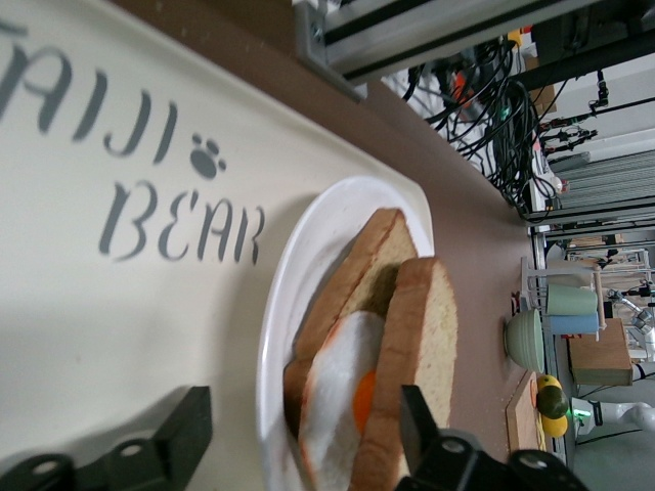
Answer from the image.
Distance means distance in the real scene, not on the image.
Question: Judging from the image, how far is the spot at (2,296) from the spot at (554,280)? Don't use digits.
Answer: one thousand one hundred twenty-six millimetres

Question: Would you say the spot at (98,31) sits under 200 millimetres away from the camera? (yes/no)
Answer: yes

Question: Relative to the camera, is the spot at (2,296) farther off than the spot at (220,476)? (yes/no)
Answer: no

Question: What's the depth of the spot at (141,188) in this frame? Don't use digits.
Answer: one hundred forty-seven millimetres

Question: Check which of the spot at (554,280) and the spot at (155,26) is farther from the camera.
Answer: the spot at (554,280)

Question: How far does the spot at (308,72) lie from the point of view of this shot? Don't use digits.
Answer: two hundred fifty-seven millimetres

